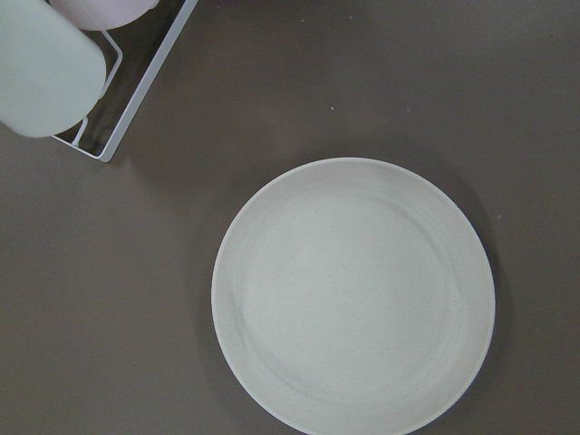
Estimate the real-world distance between the point at column 156, row 278 and the point at column 386, row 237. (in centimeters) Best guess: 18.5 cm.
At what distance from the camera does the point at column 182, row 116 appear? (in centimeters) It's 34.8 cm away.
Can you tell how far the point at column 386, row 237 is from the camera? (in centimeters) The point at column 386, row 237 sits about 32.7 cm away.
